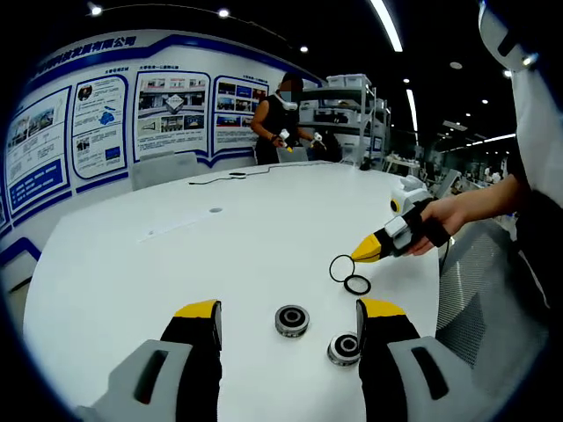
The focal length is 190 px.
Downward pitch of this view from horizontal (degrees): 23
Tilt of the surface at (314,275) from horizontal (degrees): 0
